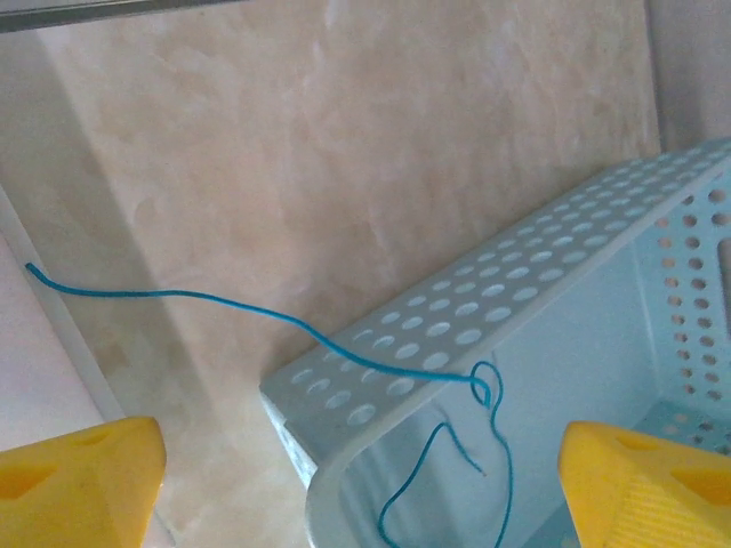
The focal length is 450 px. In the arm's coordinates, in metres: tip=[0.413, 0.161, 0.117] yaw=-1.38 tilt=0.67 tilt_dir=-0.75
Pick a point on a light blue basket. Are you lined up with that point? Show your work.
Light blue basket: pixel (491, 308)
Spot straight below the gripper: (224, 344)
Offset right in the picture: about 0.073 m
Offset up in the picture: about 0.019 m
Picture right, in the arm's axes = (cos(yaw), sin(yaw)) = (cos(-1.38), sin(-1.38)) = (0.190, -0.982)
Picture up, in the arm's axes = (-sin(yaw), cos(yaw)) = (0.982, 0.190)
Move = offset right * picture right + offset up * picture up = 0.073 * (0.190, -0.982) + 0.019 * (0.982, 0.190) = (0.033, -0.068) m
Goal = tip + move = (0.413, 0.161) + (0.033, -0.068) = (0.446, 0.093) m
Length of the move = sqrt(0.033^2 + (-0.068)^2) = 0.076 m
Lined up (within 0.02 m)? 0.076 >= 0.02, so no
